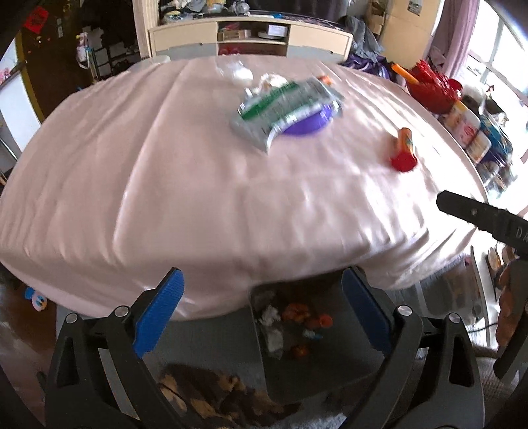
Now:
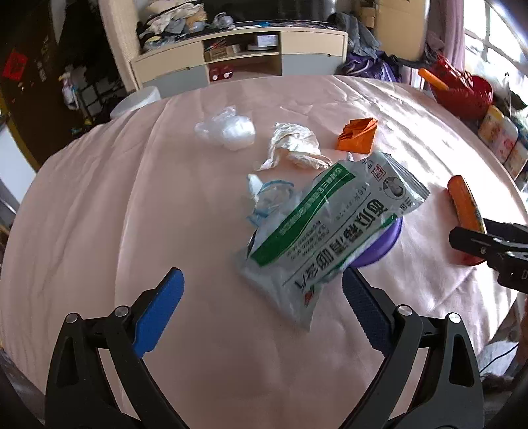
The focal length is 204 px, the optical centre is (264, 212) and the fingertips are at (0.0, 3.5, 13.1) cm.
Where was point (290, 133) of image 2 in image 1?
[273, 76]
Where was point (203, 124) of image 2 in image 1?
[221, 68]
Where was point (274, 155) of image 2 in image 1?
[262, 87]
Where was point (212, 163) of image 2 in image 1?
[223, 89]
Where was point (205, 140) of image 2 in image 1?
[220, 77]
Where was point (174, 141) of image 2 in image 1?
[197, 79]
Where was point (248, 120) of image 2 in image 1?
[250, 71]
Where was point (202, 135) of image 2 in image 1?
[220, 73]
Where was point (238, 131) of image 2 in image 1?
[242, 75]
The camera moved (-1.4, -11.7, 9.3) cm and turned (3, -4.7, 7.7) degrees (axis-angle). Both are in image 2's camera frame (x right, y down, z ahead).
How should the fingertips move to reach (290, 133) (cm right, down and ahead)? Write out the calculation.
Match in image 1: (273, 76)
Lens distortion: too large to triangulate
Depth ~ 16.9 cm
Right of the camera ~ 2.3 cm
Down from the camera ~ -7.0 cm
From the fingertips = (right, down, depth) - fingertips = (2.3, -7.0, 16.9) - (0.0, 3.5, 13.1) = (2.3, -10.5, 3.8) cm
If I closed now, would that point be between the fingertips? no
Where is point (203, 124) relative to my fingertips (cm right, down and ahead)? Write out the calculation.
Match in image 1: (221, 68)
Lens distortion: too large to triangulate
Depth ~ 18.4 cm
Right of the camera ~ -6.1 cm
Down from the camera ~ -8.8 cm
From the fingertips = (right, down, depth) - fingertips = (-6.1, -8.8, 18.4) - (0.0, 3.5, 13.1) = (-6.1, -12.3, 5.3) cm
If I closed now, would that point be between the fingertips? no
